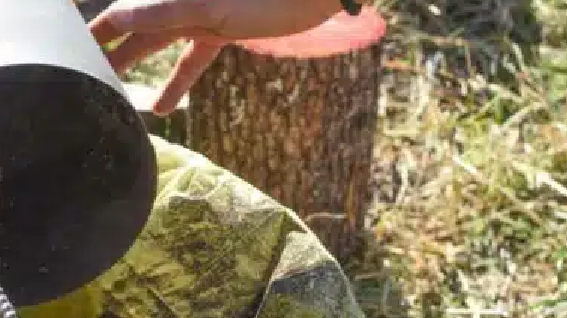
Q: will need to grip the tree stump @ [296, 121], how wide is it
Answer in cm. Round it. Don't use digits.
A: Fifteen centimetres.
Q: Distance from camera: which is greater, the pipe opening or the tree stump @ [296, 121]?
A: The tree stump.
